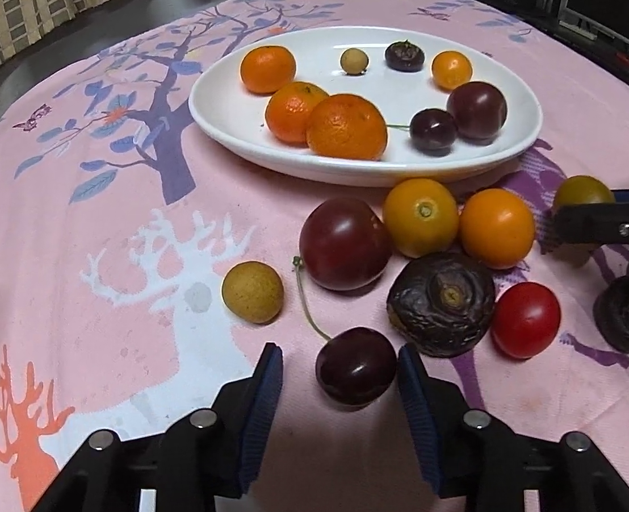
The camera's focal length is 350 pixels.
Estimate the camera's range to the spot at (540, 319). Report lengths in centimetres. Reply in plain English.
Along the camera's viewing axis, the spot at (540, 319) is 11.2 centimetres out.
The spot at (418, 404) is how far from the camera in centimetres? Reply in plain English.
The spot at (418, 404) sits 9.0 centimetres from the camera.
Q: distance between the spot at (418, 404) and the spot at (526, 327) in centimetres? Reply in plain English.
The vector from the spot at (418, 404) to the spot at (526, 327) has a length of 5.8 centimetres.
What's the depth of the spot at (195, 9) in this frame in centimetres? Reply in plain English.
Looking through the camera, the spot at (195, 9) is about 80.2 centimetres away.
Tell me the distance from the viewpoint to the spot at (302, 307). Report lengths in centimetres. Reply in plain English.
The spot at (302, 307) lies at roughly 15.1 centimetres from the camera.
Need depth of the spot at (526, 327) from the camera. Report lengths in centimetres. Reply in plain English.
Seen from the camera, the spot at (526, 327) lies at a depth of 11.3 centimetres.
